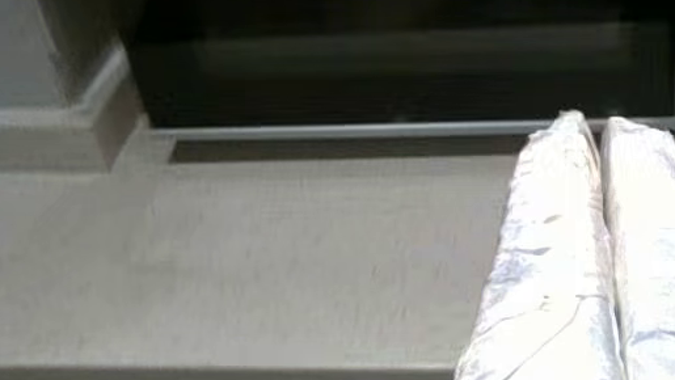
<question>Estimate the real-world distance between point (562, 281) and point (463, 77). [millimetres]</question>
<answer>469 mm.</answer>
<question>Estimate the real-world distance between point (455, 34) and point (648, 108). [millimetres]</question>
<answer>141 mm.</answer>
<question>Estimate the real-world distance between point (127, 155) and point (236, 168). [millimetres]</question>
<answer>82 mm.</answer>
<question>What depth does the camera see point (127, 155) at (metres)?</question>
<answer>0.647 m.</answer>
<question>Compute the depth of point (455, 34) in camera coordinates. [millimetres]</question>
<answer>528 mm.</answer>
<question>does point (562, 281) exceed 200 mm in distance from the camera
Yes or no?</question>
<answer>No.</answer>
